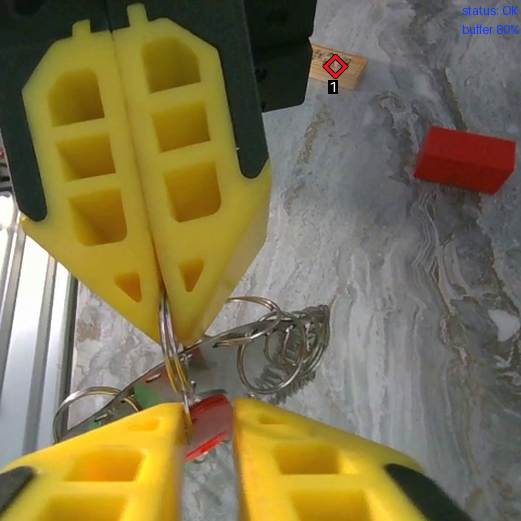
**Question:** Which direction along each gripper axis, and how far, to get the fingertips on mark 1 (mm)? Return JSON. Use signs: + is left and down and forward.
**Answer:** {"left_mm": -122, "down_mm": -69, "forward_mm": 360}

